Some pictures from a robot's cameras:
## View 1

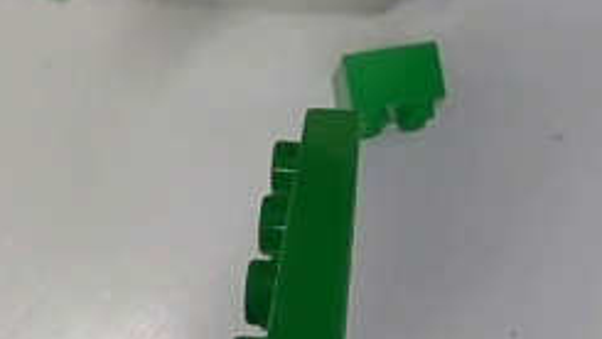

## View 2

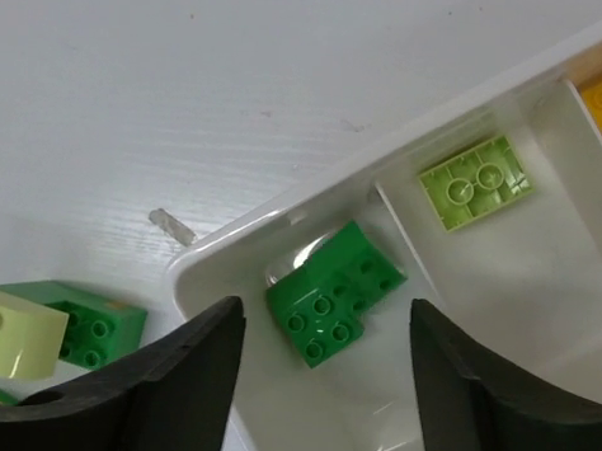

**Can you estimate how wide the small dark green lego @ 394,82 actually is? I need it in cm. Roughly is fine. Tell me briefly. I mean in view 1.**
3 cm wide.

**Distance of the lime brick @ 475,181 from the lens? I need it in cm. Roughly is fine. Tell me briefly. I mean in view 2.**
About 24 cm from the camera.

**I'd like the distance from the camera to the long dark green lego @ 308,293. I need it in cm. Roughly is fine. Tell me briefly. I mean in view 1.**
That's 13 cm.

